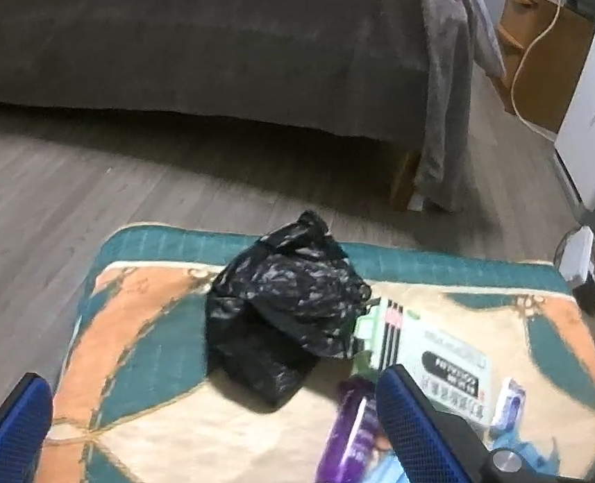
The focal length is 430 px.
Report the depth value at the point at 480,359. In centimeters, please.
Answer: Roughly 33.5 centimeters
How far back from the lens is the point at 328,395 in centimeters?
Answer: Roughly 31.6 centimeters
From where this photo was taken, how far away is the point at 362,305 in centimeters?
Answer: Roughly 33.7 centimeters
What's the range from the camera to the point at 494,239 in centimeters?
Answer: Roughly 88.7 centimeters
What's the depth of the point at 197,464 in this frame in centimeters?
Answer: Roughly 25.6 centimeters
